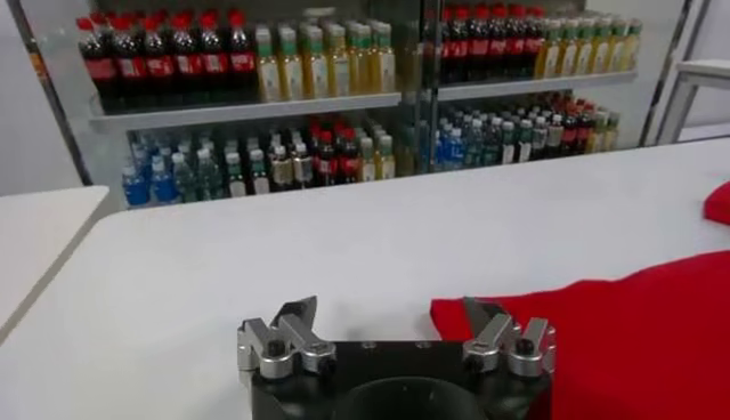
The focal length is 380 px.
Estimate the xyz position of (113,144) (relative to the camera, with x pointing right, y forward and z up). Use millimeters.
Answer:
(-739, 1095, 210)

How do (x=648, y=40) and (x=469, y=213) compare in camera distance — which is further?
(x=648, y=40)

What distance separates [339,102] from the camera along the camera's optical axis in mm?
1159

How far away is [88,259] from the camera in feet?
1.034

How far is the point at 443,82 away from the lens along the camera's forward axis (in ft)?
4.110

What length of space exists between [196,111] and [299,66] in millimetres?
320

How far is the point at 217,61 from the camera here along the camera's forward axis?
1.035 meters

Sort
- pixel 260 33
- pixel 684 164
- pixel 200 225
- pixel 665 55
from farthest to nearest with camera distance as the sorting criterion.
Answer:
pixel 665 55, pixel 260 33, pixel 684 164, pixel 200 225

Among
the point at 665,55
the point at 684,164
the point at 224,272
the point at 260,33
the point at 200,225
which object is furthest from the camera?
the point at 665,55

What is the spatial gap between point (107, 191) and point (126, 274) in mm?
191

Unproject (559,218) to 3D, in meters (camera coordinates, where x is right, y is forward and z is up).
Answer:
(0.187, 0.361, -0.002)

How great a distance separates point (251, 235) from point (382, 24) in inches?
40.56

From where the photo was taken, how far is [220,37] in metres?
1.032

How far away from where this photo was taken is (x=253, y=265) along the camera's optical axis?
305mm

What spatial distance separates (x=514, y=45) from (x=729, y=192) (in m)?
1.078

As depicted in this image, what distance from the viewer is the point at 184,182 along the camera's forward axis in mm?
1126

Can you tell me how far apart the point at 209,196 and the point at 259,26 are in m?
0.539

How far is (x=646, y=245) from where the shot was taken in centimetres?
31.7

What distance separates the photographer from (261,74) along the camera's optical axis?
1.087m

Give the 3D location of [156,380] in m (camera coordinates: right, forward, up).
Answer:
(-0.118, 0.212, -0.093)

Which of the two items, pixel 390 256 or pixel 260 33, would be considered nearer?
pixel 390 256

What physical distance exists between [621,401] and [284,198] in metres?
0.328

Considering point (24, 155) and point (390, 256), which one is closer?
point (390, 256)
